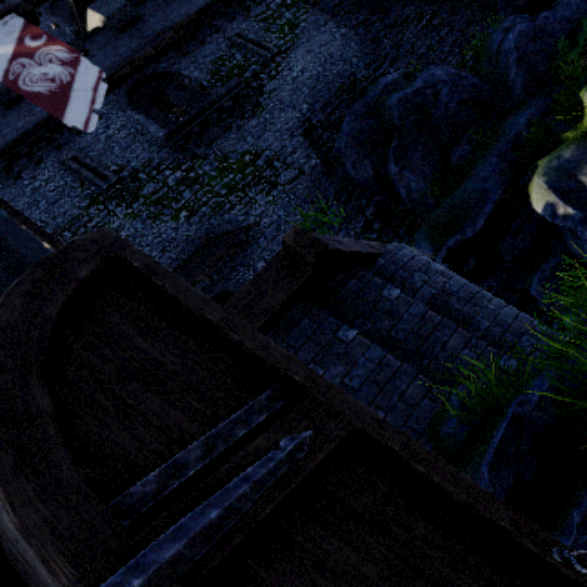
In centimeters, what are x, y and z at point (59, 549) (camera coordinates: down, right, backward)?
(67, -62, -144)

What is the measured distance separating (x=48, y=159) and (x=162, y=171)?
174 inches

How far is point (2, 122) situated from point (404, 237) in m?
15.8

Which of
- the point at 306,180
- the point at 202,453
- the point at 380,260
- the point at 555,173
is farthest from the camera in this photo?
the point at 306,180

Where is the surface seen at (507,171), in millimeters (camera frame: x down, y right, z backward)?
(-2794, 5056, -14381)

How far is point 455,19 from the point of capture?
2592 centimetres

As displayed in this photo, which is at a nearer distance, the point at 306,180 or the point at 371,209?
the point at 371,209

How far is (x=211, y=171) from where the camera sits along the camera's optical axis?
21863mm

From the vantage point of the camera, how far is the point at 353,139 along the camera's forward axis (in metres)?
19.5

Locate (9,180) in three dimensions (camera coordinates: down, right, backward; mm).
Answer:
(-3996, -10401, -21550)

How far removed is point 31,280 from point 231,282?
54.9 ft

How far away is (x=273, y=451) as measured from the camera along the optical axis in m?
1.98

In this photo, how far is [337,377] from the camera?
19.2 feet

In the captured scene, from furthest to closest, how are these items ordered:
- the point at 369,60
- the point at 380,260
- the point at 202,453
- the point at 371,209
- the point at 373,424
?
the point at 369,60
the point at 371,209
the point at 380,260
the point at 373,424
the point at 202,453

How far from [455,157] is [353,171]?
378 centimetres

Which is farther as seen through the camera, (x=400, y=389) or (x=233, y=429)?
(x=400, y=389)

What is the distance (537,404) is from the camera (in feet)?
13.7

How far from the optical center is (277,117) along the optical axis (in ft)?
77.2

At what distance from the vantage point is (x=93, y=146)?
2258cm

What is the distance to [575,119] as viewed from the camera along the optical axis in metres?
13.5

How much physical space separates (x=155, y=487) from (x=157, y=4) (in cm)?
2902

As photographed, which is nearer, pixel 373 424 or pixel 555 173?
pixel 373 424

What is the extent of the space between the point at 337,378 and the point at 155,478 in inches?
163
